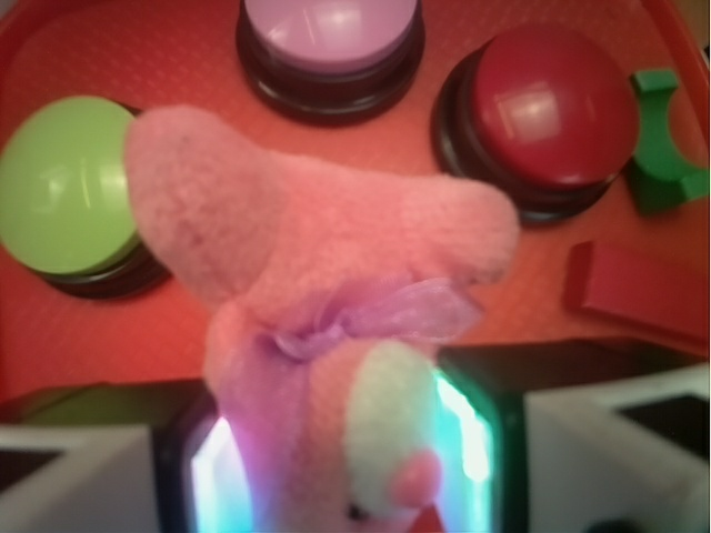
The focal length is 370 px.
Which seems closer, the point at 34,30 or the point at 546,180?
the point at 546,180

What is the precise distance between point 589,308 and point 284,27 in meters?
0.17

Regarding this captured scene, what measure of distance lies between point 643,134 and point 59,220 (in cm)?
24.7

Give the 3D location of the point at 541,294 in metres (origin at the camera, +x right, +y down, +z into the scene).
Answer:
(0.091, 0.010, 0.160)

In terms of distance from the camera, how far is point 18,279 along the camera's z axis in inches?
6.11

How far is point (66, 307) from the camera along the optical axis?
15.5 cm

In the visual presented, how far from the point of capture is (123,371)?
152 millimetres

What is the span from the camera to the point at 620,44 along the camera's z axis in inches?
7.10

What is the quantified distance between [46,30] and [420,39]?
0.19 meters

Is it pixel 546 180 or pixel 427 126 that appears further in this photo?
pixel 427 126

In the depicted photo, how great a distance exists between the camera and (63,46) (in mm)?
171

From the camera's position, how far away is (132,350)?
15.4 centimetres

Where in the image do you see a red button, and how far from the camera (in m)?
(553, 107), 0.133 m

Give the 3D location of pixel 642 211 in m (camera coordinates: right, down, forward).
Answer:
(0.146, -0.029, 0.164)

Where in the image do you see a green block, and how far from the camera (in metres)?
(663, 139), 0.157 metres

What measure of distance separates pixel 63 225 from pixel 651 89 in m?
0.25

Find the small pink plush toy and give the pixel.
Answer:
[323, 300]

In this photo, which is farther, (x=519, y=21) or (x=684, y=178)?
(x=519, y=21)

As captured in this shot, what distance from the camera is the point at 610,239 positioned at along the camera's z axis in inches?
6.48

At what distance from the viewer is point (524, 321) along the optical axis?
15.9 cm
